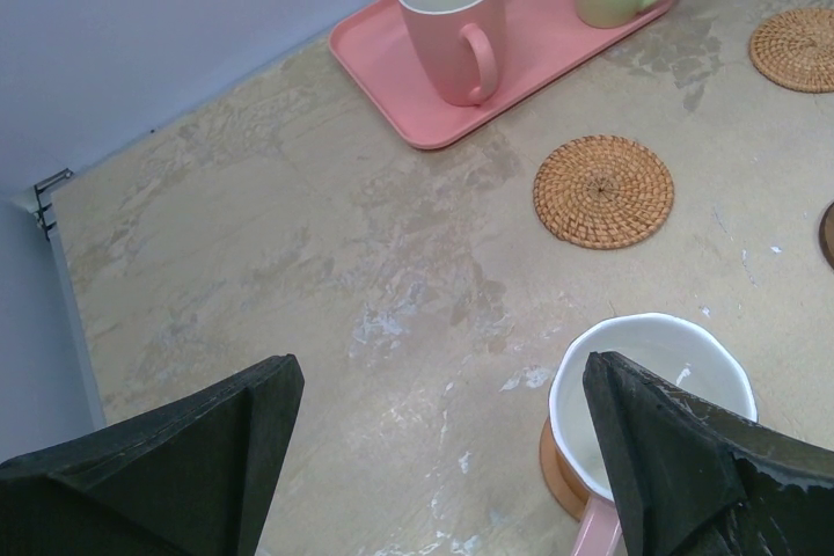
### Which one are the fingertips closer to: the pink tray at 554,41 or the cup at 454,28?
Pretty sure it's the cup.

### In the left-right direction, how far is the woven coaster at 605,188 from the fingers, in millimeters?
Best guess: 114 millimeters to the right.

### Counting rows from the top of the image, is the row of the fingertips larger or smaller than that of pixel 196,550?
The row number is smaller for the fingertips.

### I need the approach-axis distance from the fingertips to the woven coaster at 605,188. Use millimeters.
The woven coaster at 605,188 is 237 millimeters ahead.

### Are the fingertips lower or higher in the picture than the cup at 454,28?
In the picture, the fingertips appear lower than the cup at 454,28.

